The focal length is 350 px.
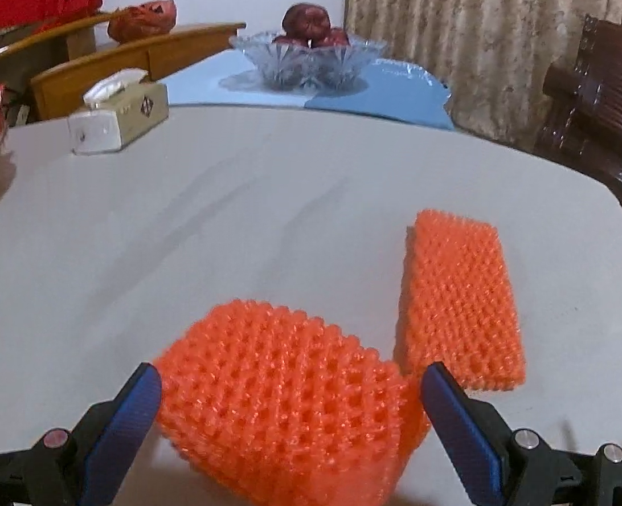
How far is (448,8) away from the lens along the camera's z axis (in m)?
1.618

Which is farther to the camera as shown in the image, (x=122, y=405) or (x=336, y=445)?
(x=336, y=445)

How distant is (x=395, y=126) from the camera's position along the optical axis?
42.3 centimetres

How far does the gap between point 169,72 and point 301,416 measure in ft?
4.172

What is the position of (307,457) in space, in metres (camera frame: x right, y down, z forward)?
(-0.001, 0.067, 0.102)

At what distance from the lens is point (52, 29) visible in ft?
2.073

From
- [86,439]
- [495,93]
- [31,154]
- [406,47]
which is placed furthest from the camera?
[406,47]

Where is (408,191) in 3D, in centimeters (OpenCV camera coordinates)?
(8.6, -5.5, 29.9)

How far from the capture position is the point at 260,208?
0.880 feet

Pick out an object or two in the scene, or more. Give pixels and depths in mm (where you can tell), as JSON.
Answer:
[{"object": "short bulged net", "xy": [290, 415]}, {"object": "glass fruit bowl", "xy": [310, 53]}, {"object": "tissue box", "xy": [119, 118], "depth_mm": 338}, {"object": "grey table", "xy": [233, 198], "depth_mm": 278}, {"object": "long flat net", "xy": [461, 301]}]

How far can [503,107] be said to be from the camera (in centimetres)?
175.2

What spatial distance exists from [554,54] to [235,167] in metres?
2.035

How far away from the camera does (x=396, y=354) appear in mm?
174

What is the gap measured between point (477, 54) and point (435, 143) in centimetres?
187.1

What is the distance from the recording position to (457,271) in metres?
0.203

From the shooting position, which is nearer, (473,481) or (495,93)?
(473,481)

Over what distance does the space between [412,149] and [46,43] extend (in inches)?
46.84

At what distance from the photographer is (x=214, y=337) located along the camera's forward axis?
14.2 centimetres
